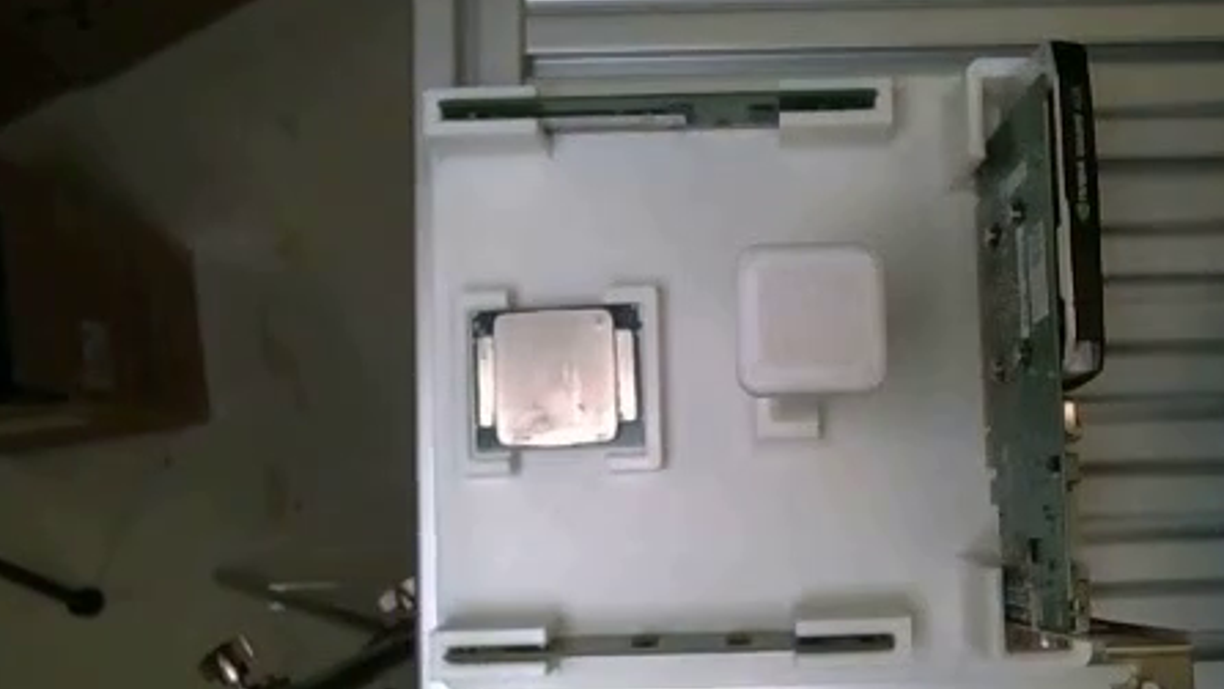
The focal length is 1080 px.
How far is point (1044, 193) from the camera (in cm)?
28.2
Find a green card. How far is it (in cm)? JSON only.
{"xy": [1038, 377], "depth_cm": 28.7}
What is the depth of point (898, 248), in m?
0.350
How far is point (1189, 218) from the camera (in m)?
0.362
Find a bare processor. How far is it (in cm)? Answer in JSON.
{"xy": [552, 377], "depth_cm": 33.7}
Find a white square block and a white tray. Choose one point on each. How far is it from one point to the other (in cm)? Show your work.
White square block: at (810, 325), depth ≈ 20.7 cm
White tray: at (703, 517), depth ≈ 34.6 cm
Gap across the image ≈ 5.7 cm
Depth gap = 34.6 - 20.7 = 13.9 cm
Distance = sqrt(gap across the image^2 + depth gap^2) = sqrt(5.7^2 + 13.9^2) = 15.0 cm
